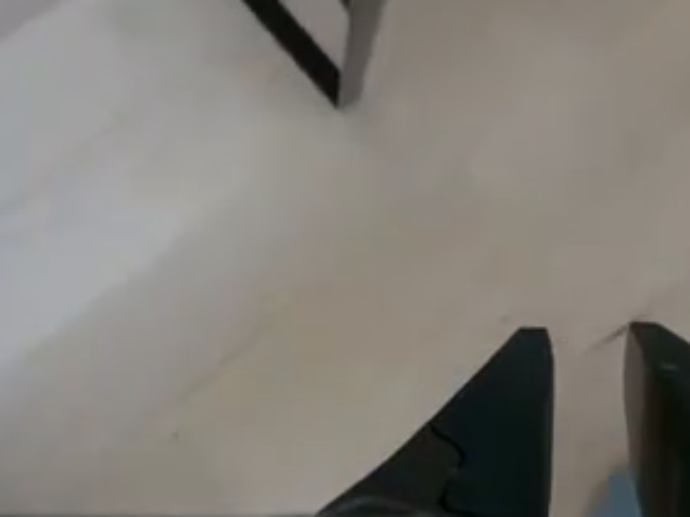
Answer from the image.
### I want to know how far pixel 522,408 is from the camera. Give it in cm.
7.7 cm

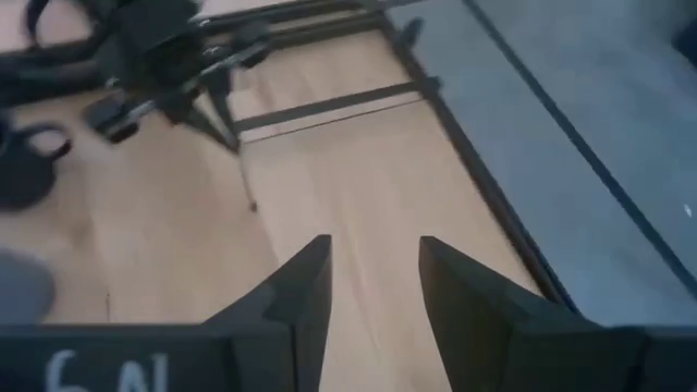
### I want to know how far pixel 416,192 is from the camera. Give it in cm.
49.3 cm

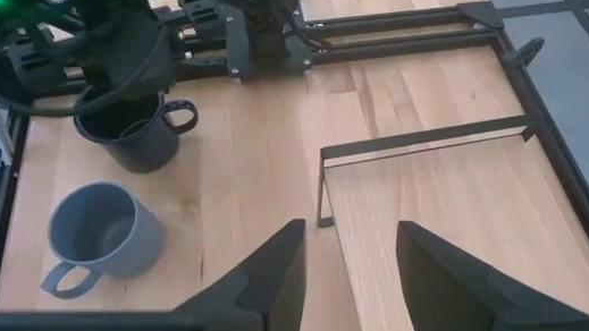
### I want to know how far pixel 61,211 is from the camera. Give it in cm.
38.9 cm

